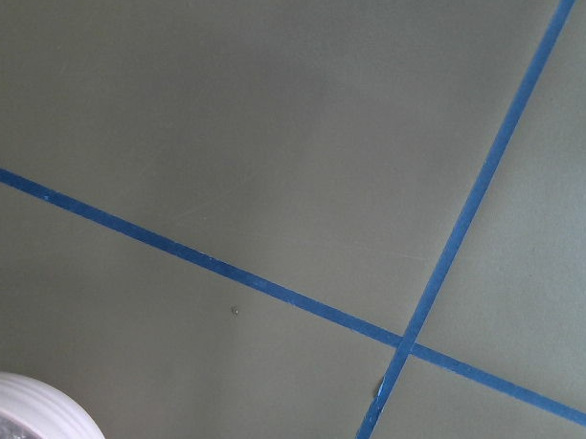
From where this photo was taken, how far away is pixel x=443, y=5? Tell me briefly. 31.3 cm or so.
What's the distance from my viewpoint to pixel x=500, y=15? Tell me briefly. Around 31.3 cm.
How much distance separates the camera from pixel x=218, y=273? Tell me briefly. Estimated at 32.9 cm.
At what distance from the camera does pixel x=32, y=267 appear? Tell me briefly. Around 32.8 cm.
